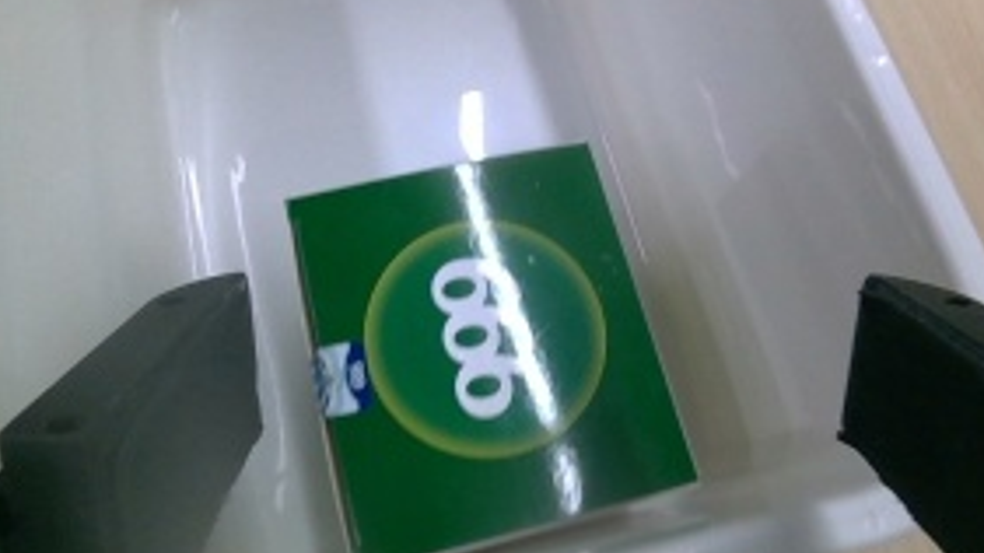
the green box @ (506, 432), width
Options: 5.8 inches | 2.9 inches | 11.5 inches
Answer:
2.9 inches
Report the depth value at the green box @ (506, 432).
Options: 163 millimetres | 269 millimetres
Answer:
163 millimetres
